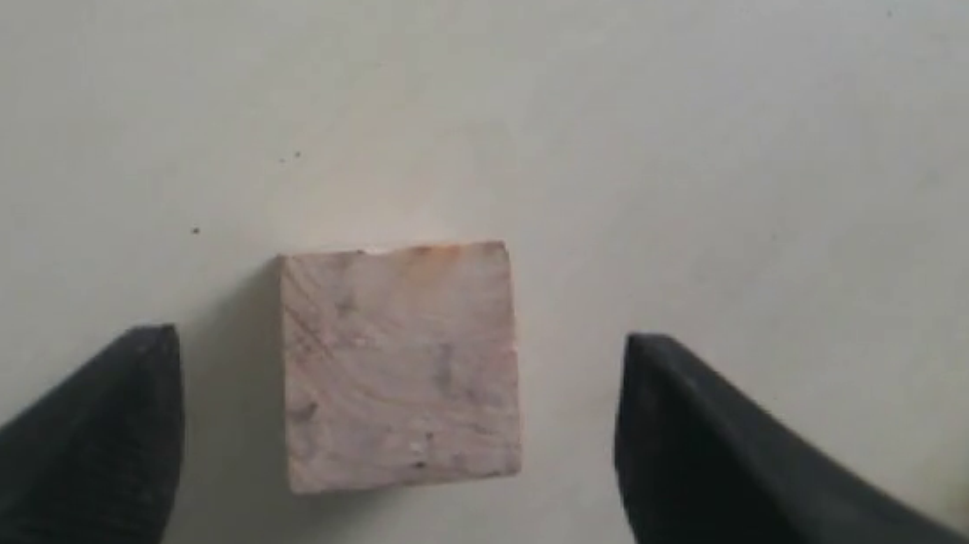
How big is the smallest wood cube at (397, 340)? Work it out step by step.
Real size ≈ 3.7 cm
Edge pixels: (392, 250), (407, 483)
Size in the image = √((407 - 392)² + (483 - 250)²) = 233 px
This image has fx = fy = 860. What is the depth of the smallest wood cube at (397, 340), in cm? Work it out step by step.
Distance from the camera = focal length · real size / size in the image = 860 · 3.7 / 233 = 13.7 cm
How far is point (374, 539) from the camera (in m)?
0.181
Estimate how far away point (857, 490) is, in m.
0.081
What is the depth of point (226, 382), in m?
0.179
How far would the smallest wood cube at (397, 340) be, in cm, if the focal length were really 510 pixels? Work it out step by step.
Distance from the camera = focal length · real size / size in the image = 510 · 3.7 / 233 = 8.1 cm
